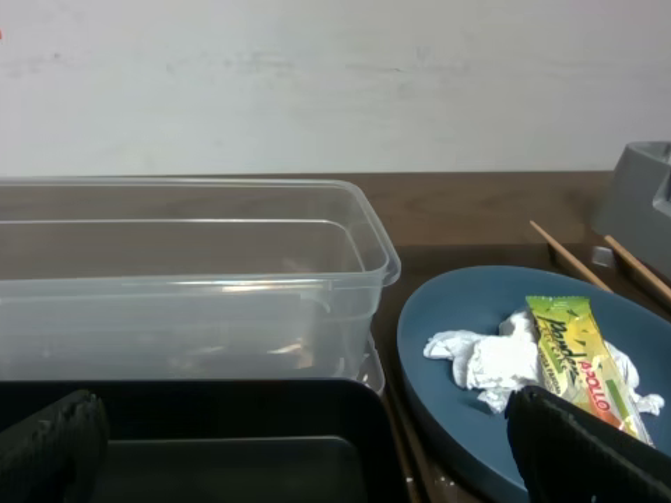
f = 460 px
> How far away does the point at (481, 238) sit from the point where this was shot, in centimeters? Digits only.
50.9
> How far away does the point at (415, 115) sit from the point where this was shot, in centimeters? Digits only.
61.3
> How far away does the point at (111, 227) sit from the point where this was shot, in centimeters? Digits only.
33.8
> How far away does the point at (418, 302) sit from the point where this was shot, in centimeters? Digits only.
32.4
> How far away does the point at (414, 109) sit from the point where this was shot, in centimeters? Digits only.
60.8
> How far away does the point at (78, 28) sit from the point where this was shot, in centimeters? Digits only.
47.4
